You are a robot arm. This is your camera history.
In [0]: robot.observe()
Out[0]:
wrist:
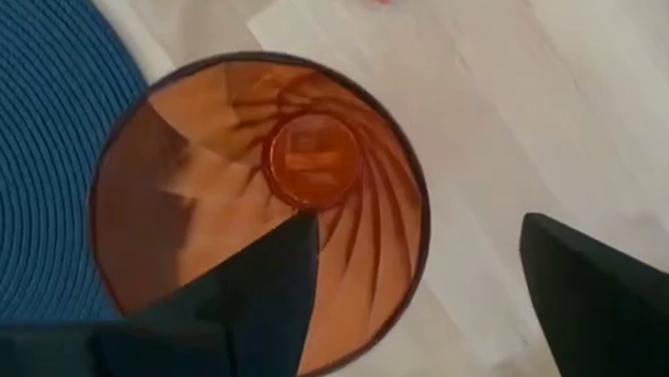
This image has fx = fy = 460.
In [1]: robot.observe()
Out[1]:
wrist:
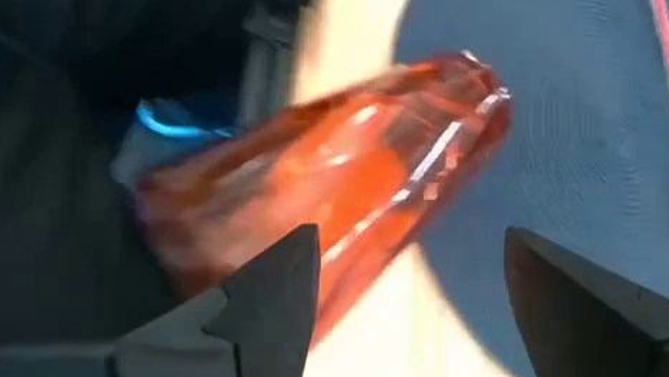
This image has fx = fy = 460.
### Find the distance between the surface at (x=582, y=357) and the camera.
~0.074 meters

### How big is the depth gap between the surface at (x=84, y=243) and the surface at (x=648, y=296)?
~0.258 meters

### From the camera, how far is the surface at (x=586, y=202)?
~0.300 meters

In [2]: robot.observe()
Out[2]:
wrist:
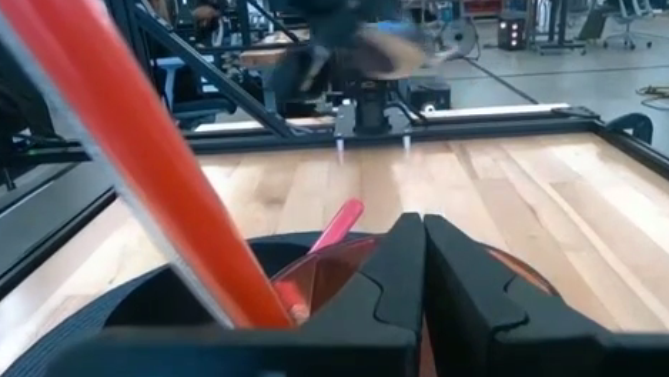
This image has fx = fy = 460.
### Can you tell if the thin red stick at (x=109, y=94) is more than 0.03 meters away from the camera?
Yes

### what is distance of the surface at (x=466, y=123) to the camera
~0.788 meters

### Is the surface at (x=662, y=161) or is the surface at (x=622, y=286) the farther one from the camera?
The surface at (x=662, y=161)

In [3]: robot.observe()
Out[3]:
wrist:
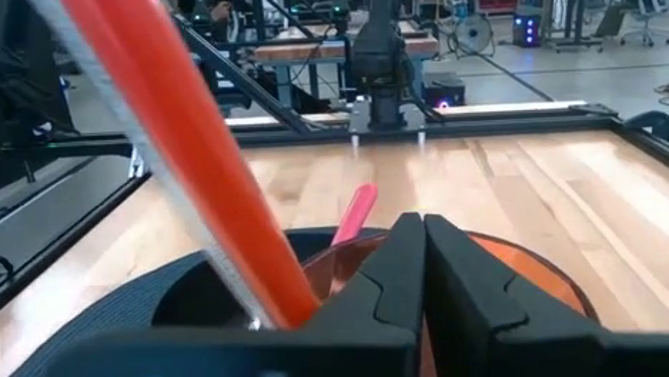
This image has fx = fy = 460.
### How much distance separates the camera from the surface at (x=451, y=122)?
~0.774 meters

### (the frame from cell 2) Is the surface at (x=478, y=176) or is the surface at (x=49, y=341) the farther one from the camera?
The surface at (x=478, y=176)

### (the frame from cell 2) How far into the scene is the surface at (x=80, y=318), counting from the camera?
~0.405 meters

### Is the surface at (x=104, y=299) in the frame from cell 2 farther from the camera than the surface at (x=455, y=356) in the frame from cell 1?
Yes

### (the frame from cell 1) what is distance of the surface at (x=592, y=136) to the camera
~0.313 meters

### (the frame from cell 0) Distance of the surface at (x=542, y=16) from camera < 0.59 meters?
Yes

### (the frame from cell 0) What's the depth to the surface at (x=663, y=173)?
~0.286 meters

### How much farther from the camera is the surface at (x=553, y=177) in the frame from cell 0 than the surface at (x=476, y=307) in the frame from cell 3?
0.223 meters

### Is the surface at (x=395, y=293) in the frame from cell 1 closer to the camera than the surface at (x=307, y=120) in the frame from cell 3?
Yes

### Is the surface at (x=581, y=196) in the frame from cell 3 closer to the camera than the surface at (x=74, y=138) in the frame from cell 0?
No

